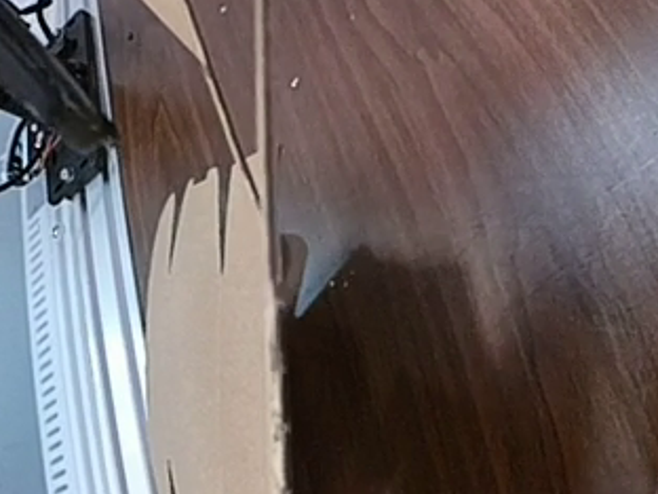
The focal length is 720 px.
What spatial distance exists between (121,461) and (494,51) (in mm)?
340

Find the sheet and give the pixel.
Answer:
(218, 347)

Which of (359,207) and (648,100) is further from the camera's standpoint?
(359,207)

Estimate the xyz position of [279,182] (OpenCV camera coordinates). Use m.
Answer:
(-0.030, -0.039, 0.437)

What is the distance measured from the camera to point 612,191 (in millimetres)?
308

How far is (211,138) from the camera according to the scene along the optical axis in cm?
47.7

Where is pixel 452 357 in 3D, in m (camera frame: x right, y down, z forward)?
(0.059, 0.052, 0.334)

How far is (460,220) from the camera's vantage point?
35.3 centimetres

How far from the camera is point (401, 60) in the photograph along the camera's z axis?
40.7 centimetres

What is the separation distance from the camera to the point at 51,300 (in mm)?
537

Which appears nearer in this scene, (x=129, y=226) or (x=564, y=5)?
(x=564, y=5)

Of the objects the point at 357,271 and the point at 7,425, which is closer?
the point at 357,271

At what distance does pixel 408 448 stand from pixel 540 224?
12.3 cm

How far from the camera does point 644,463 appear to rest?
0.869 feet

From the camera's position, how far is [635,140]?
308 millimetres

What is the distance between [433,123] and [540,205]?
8.2 cm

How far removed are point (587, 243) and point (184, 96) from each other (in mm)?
315

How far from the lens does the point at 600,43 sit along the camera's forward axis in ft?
1.086
